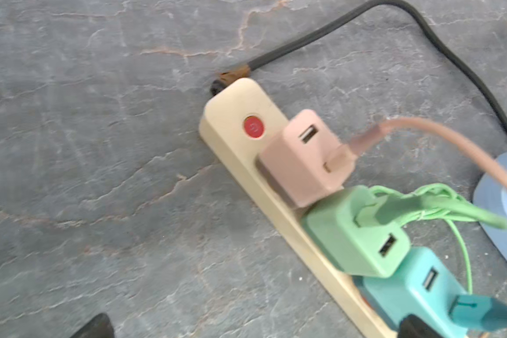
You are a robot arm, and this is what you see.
Question: How much more must the gripper move forward for its fingers to be level with the beige power strip at column 293, row 225? Report lengths in m. Number only.
Answer: 0.086

Question: gripper pushed 0.3 m where it points... still short of the red button at column 254, row 129? Reply YES or NO.
Answer: NO

Question: Is the beige power strip at column 293, row 225 sitting left or right of the fingertips?
Answer: right

